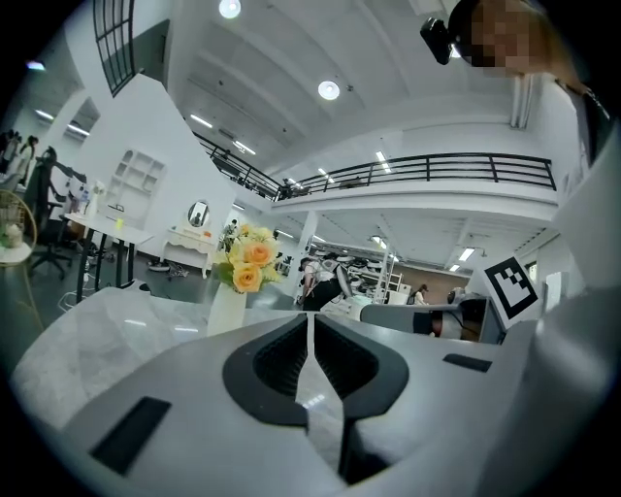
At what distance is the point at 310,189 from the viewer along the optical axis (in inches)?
202.88

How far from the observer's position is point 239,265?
19.8 centimetres

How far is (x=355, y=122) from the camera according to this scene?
404.4 centimetres

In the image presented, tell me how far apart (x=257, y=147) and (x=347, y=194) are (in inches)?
258.60

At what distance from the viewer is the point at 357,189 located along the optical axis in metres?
3.058

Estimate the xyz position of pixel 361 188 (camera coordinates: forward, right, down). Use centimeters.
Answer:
(300.8, 109.9, -124.4)

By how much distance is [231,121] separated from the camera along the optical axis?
5.139 metres

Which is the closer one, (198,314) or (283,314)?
(198,314)

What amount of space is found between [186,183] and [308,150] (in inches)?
191.67

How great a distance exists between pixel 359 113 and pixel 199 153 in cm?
507.4

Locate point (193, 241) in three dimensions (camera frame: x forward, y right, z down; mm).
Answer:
(2552, -2430, -85)

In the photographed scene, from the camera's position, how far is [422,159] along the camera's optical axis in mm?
2465

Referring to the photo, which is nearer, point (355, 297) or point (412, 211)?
point (355, 297)

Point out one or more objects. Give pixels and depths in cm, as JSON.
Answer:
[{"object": "pale vase", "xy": [228, 309], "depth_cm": 26.3}]

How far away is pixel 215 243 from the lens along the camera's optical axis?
10.306 ft

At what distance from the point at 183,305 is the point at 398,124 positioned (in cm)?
543.2

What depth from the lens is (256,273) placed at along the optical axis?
19.8cm

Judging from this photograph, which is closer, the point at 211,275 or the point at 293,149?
the point at 211,275
